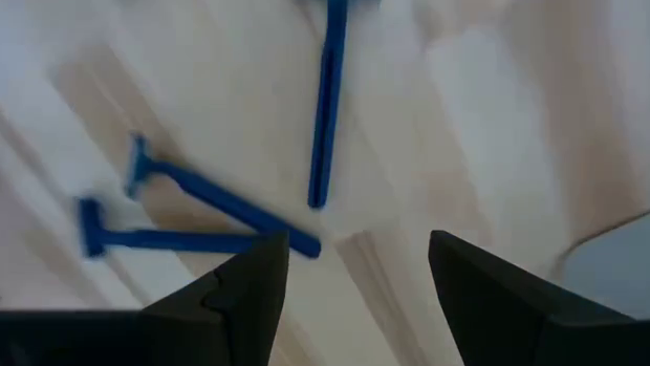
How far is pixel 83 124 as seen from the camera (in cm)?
18.8

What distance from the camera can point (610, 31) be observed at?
166 millimetres

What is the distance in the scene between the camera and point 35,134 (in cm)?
19.1

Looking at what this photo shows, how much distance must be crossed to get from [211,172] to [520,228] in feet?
0.612

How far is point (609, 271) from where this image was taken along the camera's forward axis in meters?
0.185

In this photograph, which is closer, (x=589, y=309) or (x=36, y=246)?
(x=589, y=309)

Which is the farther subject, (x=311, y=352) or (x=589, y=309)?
(x=311, y=352)

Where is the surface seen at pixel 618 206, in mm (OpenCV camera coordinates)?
(173, 14, 199)

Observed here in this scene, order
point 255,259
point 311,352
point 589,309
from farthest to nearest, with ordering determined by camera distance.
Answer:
point 311,352 > point 255,259 > point 589,309

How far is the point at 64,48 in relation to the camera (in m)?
0.175

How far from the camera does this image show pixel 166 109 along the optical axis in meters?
0.184

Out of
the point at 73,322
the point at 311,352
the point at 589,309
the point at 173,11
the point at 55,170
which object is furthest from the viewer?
the point at 311,352

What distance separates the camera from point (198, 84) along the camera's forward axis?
17.9cm

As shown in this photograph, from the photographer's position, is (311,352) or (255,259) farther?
(311,352)

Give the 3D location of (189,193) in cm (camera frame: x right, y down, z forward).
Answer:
(-7.8, 0.6, 19.7)

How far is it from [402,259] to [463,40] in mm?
129

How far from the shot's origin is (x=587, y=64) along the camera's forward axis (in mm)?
171

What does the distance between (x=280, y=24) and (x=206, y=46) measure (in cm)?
3.9

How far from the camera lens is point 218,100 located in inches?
7.13

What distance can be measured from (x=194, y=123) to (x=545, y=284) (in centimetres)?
17.3

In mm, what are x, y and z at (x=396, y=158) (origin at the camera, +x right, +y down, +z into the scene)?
(40, -13, 190)

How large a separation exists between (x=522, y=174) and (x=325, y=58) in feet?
0.420

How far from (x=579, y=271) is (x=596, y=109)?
0.095 metres
